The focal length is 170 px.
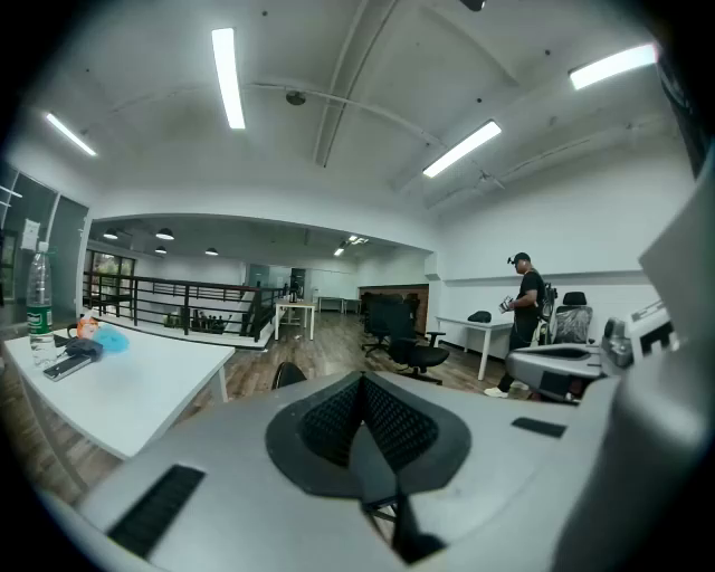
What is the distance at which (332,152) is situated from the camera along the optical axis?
2552 mm

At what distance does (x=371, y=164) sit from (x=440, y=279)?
2.928 meters

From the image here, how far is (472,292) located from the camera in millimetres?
3097

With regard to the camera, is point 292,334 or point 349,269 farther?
point 349,269

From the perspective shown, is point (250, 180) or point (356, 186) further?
point (356, 186)

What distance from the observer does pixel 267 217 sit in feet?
8.576

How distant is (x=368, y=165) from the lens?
2874mm

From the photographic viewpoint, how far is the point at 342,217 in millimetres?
3077

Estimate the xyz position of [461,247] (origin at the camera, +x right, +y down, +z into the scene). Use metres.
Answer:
(2.194, -0.902, 3.298)

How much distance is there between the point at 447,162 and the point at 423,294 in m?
3.211

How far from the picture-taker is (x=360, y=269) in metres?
6.164

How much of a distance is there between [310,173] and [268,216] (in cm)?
116.7

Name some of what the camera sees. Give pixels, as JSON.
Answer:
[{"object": "person", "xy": [525, 318]}]

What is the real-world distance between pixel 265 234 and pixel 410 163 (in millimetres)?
4680

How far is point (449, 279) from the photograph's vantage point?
3568mm

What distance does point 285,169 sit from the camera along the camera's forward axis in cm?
266.6

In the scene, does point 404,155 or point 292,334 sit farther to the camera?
point 292,334

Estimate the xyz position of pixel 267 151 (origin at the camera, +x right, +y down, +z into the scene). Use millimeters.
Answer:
(-1731, -2565, 2392)
